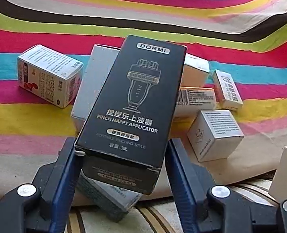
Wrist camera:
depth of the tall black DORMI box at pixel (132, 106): 4.5 inches
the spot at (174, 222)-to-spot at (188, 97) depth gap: 2.2 inches
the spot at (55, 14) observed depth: 16.6 inches
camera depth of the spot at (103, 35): 16.0 inches
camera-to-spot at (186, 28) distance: 21.1 inches
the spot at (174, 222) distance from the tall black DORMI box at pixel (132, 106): 5.0 inches
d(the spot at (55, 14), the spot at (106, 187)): 14.7 inches
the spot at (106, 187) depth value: 6.9 inches
